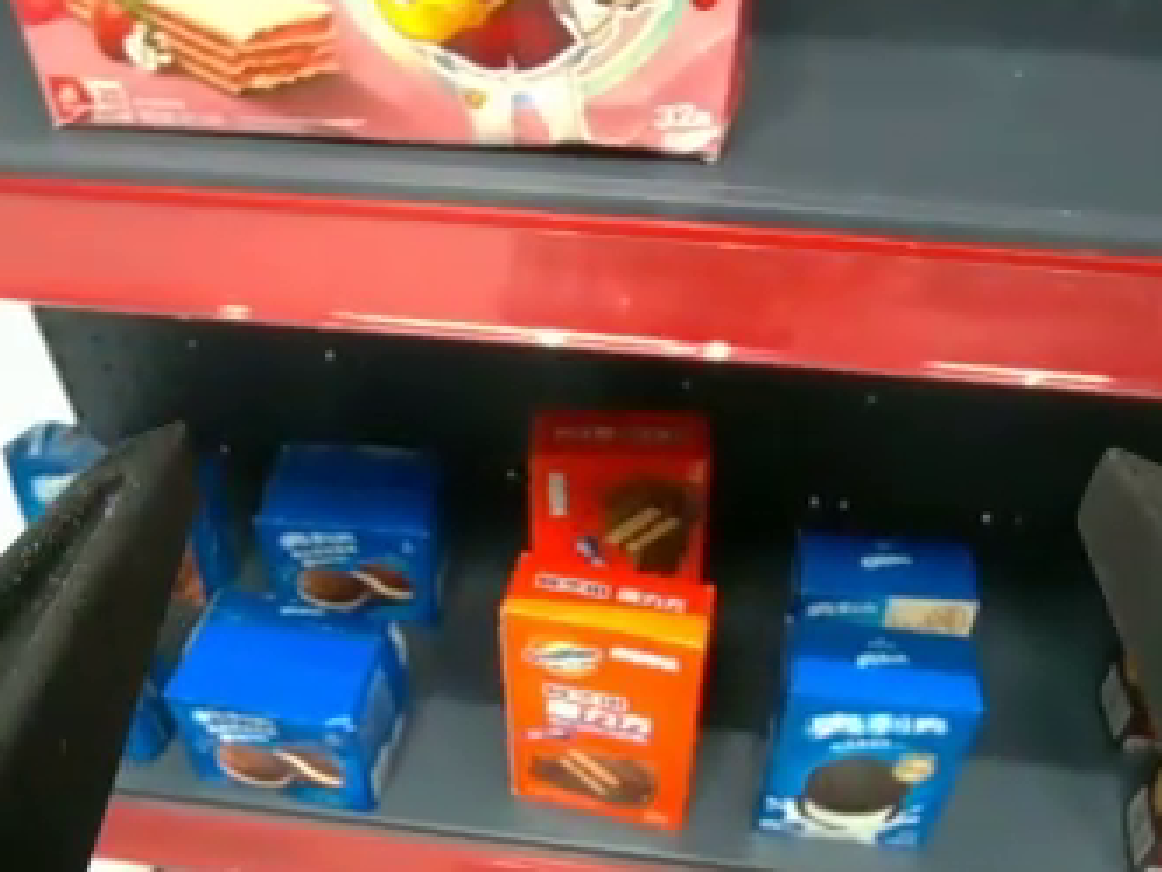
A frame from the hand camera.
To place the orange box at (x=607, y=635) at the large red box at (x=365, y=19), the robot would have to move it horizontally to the left in the image.
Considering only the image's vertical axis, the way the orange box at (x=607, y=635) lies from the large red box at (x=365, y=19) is down.
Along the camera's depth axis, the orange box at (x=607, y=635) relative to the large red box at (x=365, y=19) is farther.
